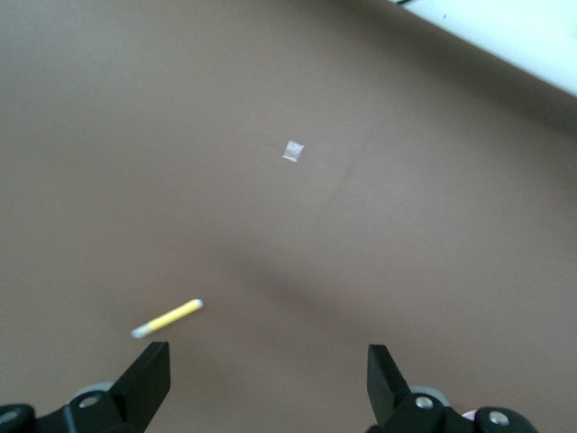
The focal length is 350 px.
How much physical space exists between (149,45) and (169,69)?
5.9 cm

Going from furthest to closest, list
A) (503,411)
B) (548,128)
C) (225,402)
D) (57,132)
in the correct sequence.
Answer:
(57,132) → (225,402) → (548,128) → (503,411)

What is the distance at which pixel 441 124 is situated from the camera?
1.762ft

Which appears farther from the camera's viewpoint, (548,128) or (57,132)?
(57,132)

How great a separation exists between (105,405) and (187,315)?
1.700 feet

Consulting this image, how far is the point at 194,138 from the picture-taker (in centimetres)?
59.2

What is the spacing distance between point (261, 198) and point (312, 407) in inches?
13.88

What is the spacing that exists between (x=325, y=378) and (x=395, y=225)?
27.1 centimetres

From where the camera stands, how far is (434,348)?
0.541 meters

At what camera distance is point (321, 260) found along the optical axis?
564 mm

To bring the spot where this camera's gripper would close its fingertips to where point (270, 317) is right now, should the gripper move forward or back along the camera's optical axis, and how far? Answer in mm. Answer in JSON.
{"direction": "forward", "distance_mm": 412}

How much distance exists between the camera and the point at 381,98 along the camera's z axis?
1.801ft

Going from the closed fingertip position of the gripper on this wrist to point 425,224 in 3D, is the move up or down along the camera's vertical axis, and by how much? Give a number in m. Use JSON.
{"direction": "up", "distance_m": 0.056}

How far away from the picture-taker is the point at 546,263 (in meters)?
0.518

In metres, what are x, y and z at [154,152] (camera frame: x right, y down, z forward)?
(-0.236, -0.117, 0.602)

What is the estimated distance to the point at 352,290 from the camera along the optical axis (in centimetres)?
55.8

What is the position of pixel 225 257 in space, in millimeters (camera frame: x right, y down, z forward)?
(-110, 62, 586)

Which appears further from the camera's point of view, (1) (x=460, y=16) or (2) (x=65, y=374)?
(2) (x=65, y=374)

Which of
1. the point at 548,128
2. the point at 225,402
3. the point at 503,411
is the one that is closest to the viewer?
the point at 503,411

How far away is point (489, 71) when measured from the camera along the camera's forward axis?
0.526 metres

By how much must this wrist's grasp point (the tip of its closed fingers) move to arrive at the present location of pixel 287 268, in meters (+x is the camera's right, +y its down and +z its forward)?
(0.004, 0.016, 0.407)

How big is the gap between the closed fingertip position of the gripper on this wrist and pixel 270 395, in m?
0.473

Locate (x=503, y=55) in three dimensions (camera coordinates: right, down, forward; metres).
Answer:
(0.320, -0.249, 0.522)

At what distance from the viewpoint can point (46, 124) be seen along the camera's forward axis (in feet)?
2.067

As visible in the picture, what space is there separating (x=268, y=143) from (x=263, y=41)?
16.9 centimetres

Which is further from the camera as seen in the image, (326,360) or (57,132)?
(57,132)

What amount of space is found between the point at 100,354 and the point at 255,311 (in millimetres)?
298
